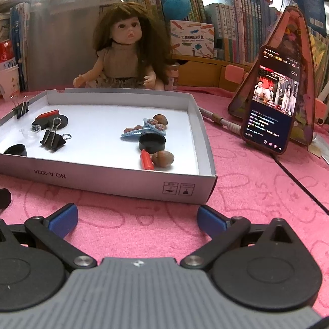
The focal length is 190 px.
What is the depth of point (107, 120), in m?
0.296
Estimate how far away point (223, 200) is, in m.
0.172
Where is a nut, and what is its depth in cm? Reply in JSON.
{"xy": [162, 158], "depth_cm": 20.0}
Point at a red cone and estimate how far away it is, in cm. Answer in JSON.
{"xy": [147, 160], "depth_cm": 20.5}
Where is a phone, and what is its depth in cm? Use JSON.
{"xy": [271, 99], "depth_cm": 22.1}
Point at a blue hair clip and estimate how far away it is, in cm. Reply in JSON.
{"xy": [144, 129], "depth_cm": 24.8}
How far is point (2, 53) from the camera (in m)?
0.344
